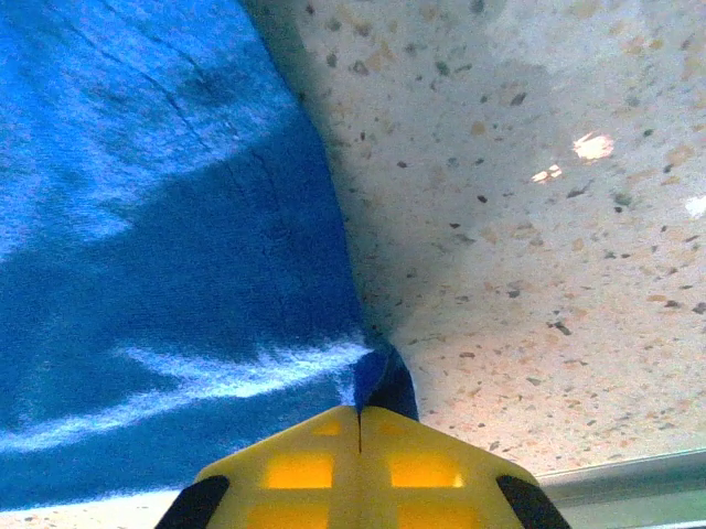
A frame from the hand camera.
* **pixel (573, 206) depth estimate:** 8 cm.
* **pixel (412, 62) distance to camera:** 7 cm.
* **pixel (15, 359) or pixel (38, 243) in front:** Pixel (38, 243).
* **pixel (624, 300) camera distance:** 9 cm.
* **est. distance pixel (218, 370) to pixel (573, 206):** 9 cm.
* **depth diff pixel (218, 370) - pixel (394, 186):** 3 cm.
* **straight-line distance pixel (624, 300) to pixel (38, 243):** 12 cm.
